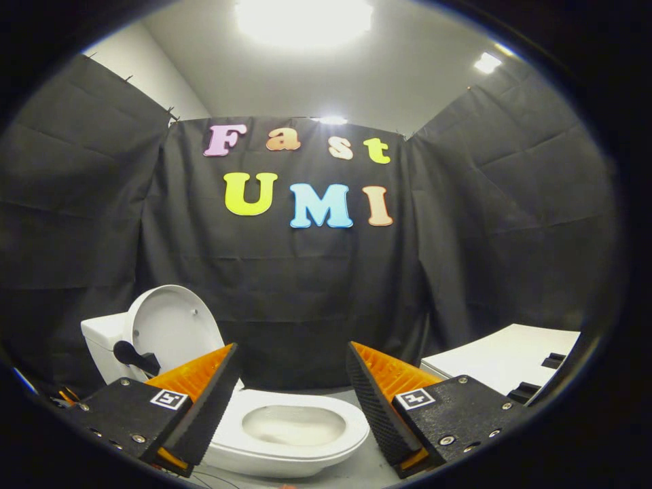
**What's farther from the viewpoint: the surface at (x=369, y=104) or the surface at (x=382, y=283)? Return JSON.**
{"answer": "surface at (x=369, y=104)"}

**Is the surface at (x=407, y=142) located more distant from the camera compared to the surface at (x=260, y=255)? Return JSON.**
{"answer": true}

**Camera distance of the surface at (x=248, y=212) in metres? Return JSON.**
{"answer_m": 1.21}

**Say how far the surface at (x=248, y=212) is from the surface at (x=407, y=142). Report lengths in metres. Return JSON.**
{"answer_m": 1.44}

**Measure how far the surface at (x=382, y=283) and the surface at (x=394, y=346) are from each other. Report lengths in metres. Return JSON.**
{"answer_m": 0.45}

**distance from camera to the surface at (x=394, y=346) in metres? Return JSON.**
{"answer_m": 1.18}

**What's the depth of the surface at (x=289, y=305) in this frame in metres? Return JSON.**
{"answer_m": 1.11}

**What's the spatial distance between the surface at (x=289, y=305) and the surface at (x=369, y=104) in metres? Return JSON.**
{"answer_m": 2.16}

